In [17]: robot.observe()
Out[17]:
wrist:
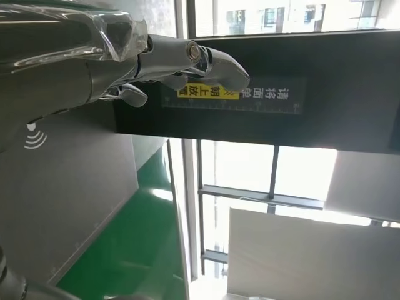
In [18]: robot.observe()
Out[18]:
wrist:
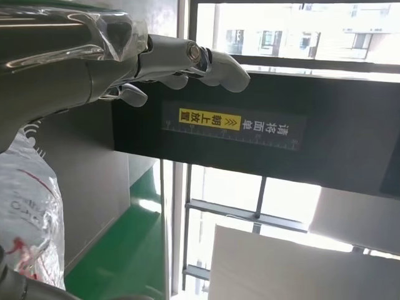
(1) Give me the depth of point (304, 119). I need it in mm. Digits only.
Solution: 338
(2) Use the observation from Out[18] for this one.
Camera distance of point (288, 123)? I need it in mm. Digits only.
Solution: 345
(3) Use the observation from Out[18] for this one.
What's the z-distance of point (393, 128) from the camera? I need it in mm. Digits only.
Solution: 318
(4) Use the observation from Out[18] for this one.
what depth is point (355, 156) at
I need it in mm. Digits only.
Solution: 336
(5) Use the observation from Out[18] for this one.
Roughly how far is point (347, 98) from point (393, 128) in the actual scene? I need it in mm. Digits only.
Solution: 59
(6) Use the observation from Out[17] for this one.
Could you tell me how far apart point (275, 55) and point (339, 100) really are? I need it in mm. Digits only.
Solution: 90
